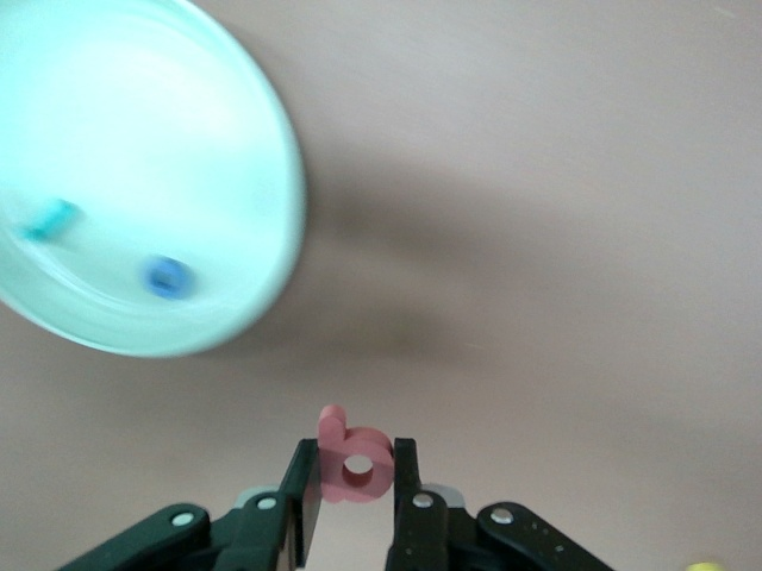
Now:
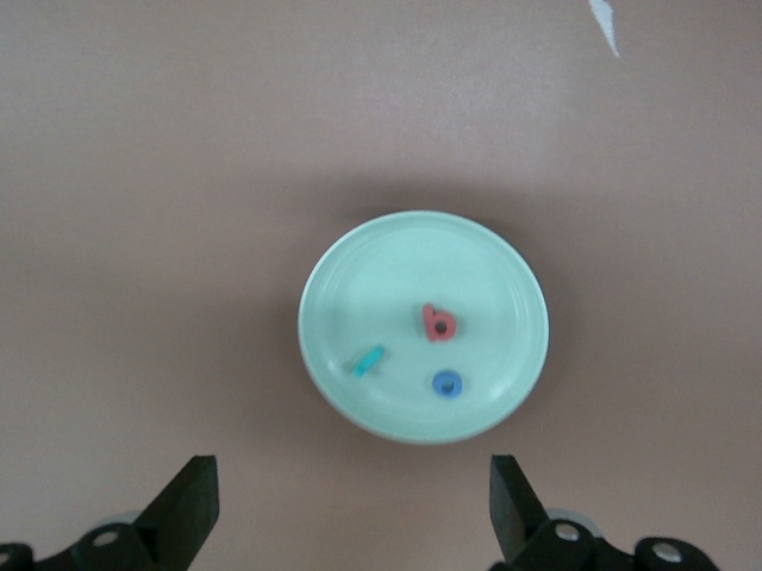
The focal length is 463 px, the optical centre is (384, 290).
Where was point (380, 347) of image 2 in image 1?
[67, 204]
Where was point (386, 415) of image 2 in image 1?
[67, 307]
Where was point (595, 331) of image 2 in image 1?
[371, 238]
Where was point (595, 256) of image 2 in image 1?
[382, 125]
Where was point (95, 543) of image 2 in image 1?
on the gripper
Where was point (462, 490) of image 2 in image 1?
[183, 432]
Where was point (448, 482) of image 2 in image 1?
[164, 418]
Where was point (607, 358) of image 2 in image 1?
[383, 280]
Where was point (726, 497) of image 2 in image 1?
[503, 485]
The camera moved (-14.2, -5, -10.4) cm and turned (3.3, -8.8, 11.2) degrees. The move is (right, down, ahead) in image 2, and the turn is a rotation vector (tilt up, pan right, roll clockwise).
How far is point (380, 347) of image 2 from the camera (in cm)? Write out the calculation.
Match in image 1: (67, 204)
Lens distortion: small
Without the rotation = (67, 204) rotated by (-3.3, 8.8, -11.2) degrees = (156, 288)
Shift in x = 156 - 380 = -224 px
Pixels from centre = 156 - 384 = -228 px
Depth = (focal length * move right - pixels from centre * move ahead) / shift = (463 * (-14.2) - (-228) * (-10.4)) / (-224) = (-6574.6 - 2371.2) / (-224) = -8945.8 / (-224) = 39.9 cm
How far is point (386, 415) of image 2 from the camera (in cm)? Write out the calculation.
Match in image 1: (67, 307)
Lens distortion: small
Without the rotation = (67, 307) rotated by (-3.3, 8.8, -11.2) degrees = (171, 381)
Shift in x = 171 - 386 = -215 px
Pixels from centre = 171 - 384 = -213 px
Depth = (focal length * move right - pixels from centre * move ahead) / shift = (463 * (-14.2) - (-213) * (-10.4)) / (-215) = (-6574.6 - 2215.2) / (-215) = -8789.8 / (-215) = 40.9 cm
